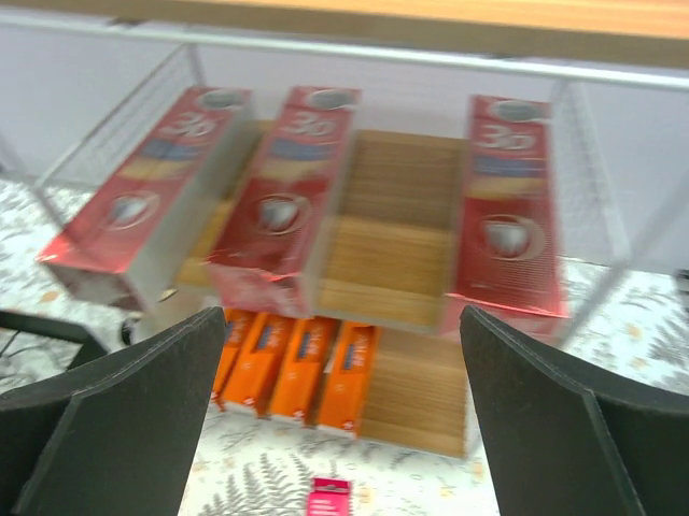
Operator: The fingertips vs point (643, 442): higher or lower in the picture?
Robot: Higher.
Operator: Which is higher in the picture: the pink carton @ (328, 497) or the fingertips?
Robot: The fingertips.
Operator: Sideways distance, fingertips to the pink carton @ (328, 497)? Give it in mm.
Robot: 13 millimetres left.
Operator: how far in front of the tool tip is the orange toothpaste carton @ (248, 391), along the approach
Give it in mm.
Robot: Roughly 93 millimetres.
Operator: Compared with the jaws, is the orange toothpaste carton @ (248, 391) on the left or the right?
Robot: Left.
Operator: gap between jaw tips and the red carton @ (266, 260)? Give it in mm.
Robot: Roughly 87 millimetres.
